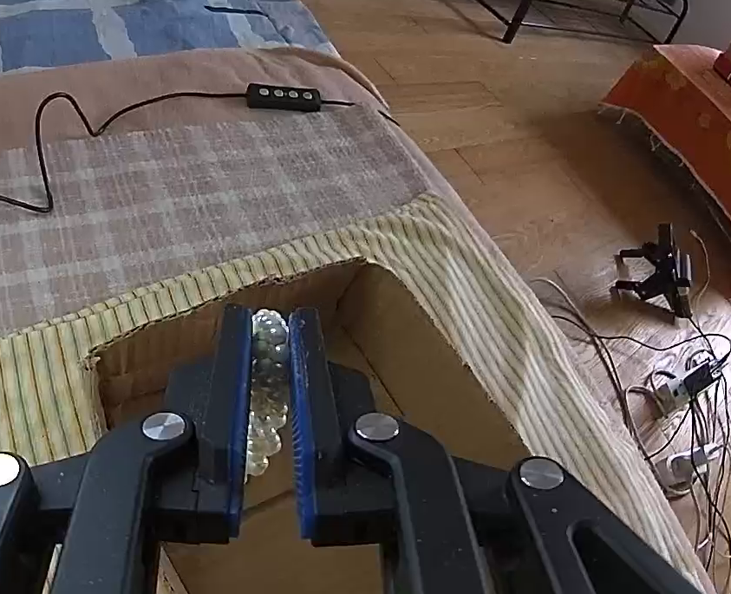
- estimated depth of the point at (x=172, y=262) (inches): 13
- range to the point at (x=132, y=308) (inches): 11
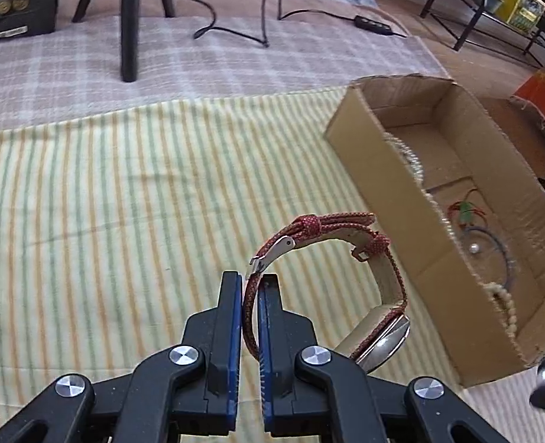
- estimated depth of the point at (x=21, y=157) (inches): 8
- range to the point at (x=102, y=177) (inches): 9
